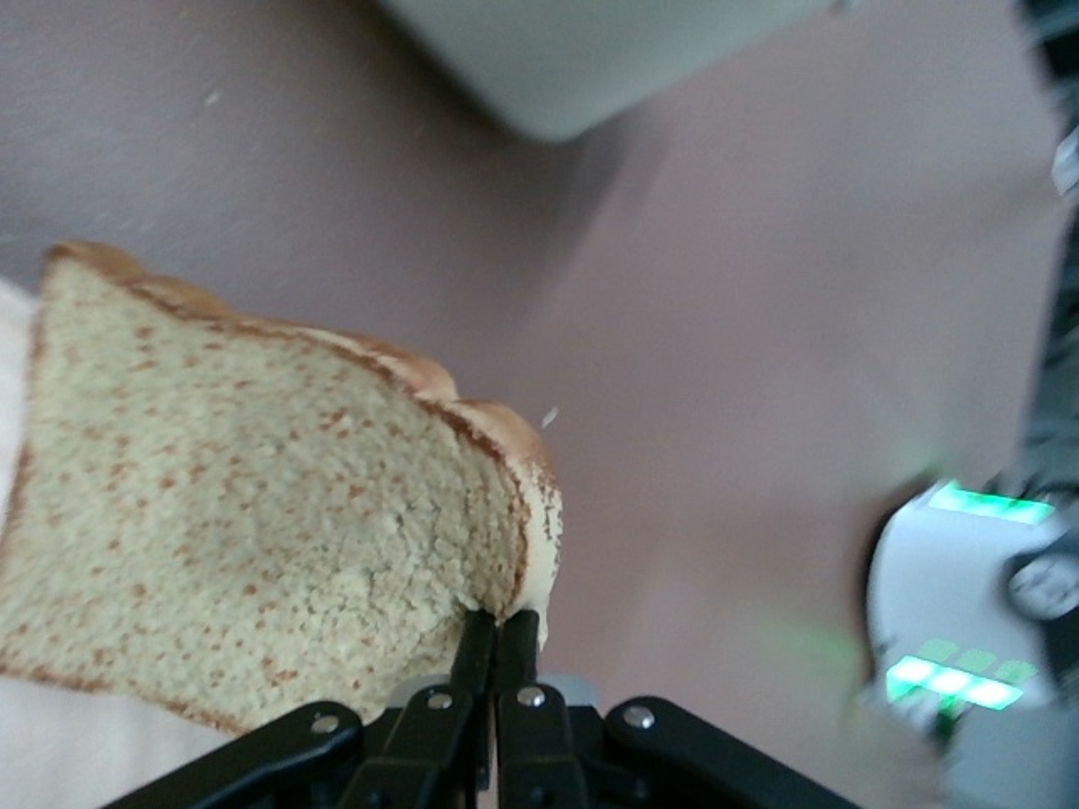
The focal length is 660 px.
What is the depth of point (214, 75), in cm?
23.6
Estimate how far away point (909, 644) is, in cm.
49.1
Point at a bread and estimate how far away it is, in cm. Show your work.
Pixel: (263, 513)
Endpoints: (22, 451), (551, 587)
Apparent size = √((551 - 22)² + (587 - 451)²) = 546 px
Real size ≈ 14.2 cm
Distance = focal length × real size / apparent size = 660 × 14.2 / 546 = 17.2 cm
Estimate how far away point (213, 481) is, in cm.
16.7
